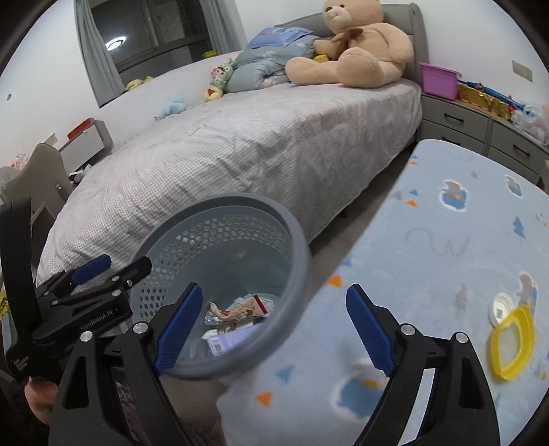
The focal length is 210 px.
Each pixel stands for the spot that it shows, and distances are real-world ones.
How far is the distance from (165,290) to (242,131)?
1.210 ft

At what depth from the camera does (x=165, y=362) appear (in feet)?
0.209

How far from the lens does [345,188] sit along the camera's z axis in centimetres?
69.4

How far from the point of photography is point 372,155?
0.710m

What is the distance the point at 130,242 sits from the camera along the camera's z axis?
0.337 metres

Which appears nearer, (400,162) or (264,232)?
(264,232)

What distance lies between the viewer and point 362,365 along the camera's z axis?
14.0 centimetres

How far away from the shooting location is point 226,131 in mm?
439

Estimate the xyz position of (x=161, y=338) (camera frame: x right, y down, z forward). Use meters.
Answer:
(-0.046, 0.044, 0.068)

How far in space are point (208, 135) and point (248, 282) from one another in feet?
1.180

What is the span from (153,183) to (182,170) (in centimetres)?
6.5

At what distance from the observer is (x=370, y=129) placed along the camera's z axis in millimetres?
635

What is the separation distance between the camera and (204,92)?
144.8 centimetres

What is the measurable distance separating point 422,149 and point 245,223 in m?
0.408

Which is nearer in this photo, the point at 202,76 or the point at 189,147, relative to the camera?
the point at 189,147

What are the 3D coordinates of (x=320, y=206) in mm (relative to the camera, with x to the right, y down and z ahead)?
(140, -72, 640)

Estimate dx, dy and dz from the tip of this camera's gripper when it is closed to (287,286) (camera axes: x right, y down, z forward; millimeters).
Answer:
(10, 15, 56)

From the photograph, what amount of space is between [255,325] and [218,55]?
8.091ft

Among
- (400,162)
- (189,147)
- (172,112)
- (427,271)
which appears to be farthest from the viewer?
(172,112)

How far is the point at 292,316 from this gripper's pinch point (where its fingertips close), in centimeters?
6.1

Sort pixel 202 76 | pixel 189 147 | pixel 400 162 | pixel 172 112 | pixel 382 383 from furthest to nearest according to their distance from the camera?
pixel 202 76, pixel 172 112, pixel 400 162, pixel 189 147, pixel 382 383

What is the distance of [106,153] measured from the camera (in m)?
1.036

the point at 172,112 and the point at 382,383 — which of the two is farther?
the point at 172,112

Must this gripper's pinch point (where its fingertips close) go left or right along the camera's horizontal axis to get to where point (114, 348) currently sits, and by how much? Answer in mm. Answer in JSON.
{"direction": "left", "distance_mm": 68}

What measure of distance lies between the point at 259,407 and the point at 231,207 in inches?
10.69

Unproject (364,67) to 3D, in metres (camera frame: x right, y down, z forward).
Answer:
(0.337, -0.614, 0.566)

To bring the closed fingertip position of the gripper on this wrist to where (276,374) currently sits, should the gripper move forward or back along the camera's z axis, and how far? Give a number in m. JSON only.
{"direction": "forward", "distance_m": 0.023}
